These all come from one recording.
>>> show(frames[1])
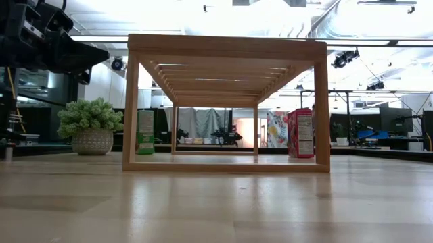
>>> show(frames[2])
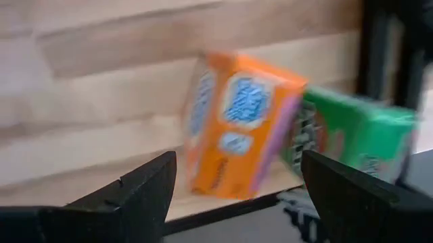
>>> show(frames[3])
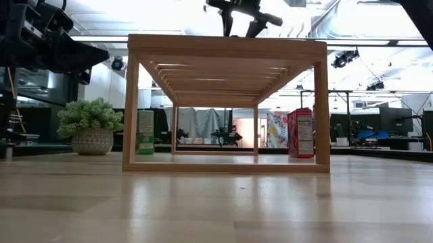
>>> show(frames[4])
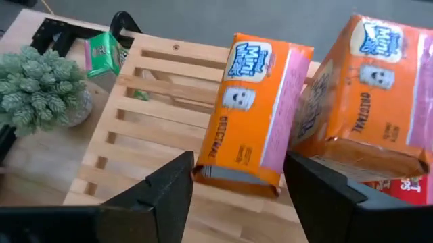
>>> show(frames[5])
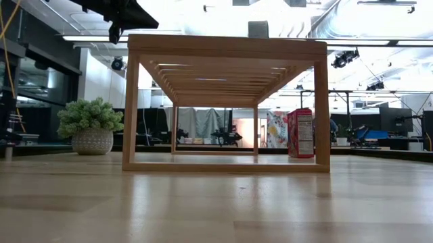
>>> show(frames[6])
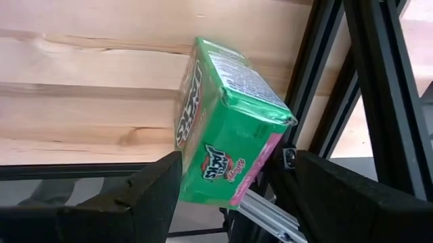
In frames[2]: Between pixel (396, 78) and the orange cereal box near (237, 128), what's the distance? about 0.263 meters
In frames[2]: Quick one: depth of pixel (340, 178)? about 0.076 meters
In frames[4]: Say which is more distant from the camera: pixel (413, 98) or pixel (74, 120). pixel (74, 120)
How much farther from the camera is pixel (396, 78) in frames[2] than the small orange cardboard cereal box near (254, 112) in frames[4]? 0.167 meters
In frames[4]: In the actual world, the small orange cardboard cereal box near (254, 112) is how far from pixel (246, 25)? about 1.581 meters
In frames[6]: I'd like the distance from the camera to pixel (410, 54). about 0.238 meters
